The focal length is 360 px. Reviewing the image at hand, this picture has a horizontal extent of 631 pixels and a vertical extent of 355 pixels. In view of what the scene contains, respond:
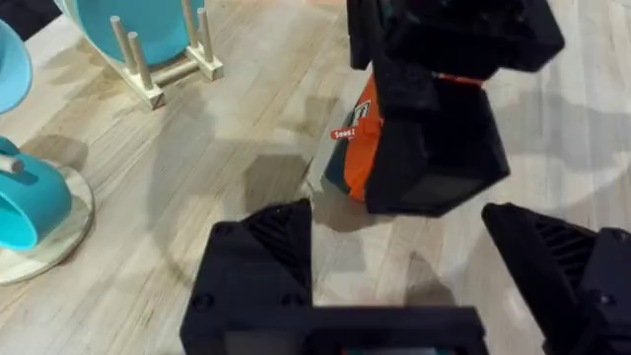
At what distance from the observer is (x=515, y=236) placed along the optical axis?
0.14 metres

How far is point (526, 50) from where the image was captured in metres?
0.13

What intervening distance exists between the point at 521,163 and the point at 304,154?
229mm

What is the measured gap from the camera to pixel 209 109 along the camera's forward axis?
352 mm

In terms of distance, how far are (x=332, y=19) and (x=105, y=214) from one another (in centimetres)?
34.5

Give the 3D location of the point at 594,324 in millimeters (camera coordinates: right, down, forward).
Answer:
(76, 39, 97)

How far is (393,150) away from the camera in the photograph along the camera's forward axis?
154 mm

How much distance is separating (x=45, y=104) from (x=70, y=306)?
192 mm

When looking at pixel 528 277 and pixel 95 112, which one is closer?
pixel 528 277

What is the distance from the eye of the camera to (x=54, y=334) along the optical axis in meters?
0.24

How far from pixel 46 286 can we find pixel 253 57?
11.19 inches

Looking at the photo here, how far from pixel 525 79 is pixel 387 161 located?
39.2cm

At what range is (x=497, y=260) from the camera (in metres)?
0.31

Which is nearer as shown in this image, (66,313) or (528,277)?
(528,277)

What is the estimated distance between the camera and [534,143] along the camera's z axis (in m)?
0.40

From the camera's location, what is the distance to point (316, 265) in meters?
0.29

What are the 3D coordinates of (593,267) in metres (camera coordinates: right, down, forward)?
(0.086, 0.027, 0.110)

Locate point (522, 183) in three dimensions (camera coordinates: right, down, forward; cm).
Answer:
(21.1, 0.3, 36.2)

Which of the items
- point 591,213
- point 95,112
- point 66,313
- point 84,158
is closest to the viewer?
point 66,313

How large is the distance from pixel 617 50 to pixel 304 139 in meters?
0.50

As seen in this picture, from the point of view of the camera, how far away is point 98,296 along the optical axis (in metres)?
0.25

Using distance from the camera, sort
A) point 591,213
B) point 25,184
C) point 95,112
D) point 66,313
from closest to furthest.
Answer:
point 25,184, point 66,313, point 95,112, point 591,213

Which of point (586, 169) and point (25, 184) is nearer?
point (25, 184)
